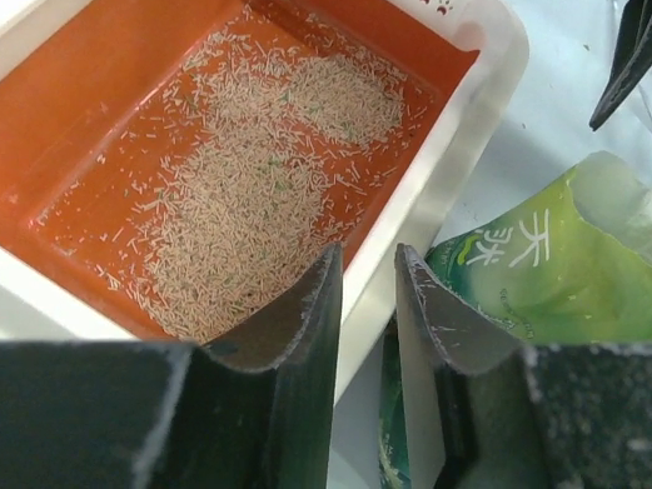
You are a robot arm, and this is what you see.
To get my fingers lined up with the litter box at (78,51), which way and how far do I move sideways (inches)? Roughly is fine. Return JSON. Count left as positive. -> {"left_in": 8}
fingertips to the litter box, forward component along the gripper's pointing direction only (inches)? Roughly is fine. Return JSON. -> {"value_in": 8}
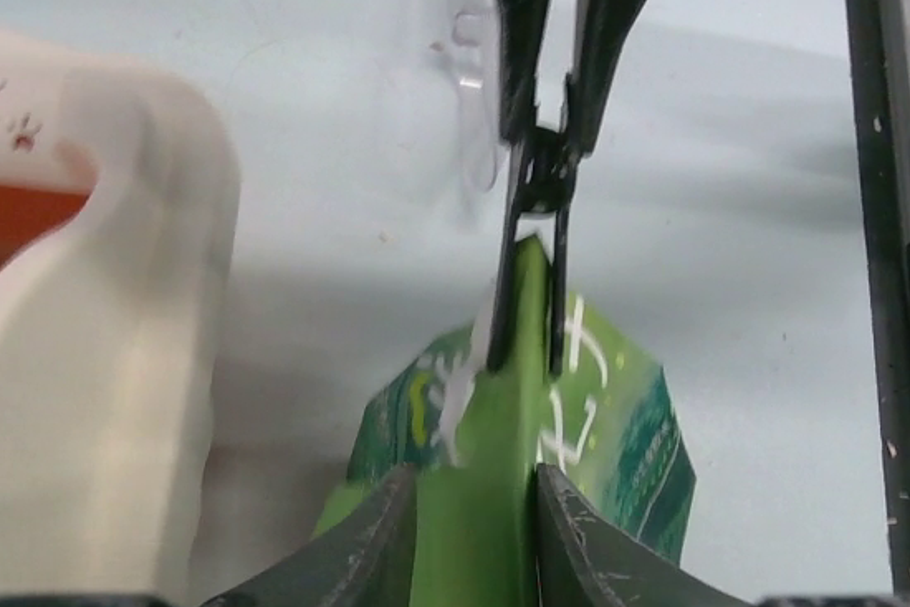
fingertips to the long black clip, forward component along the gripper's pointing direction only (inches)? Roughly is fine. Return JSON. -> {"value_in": 3}
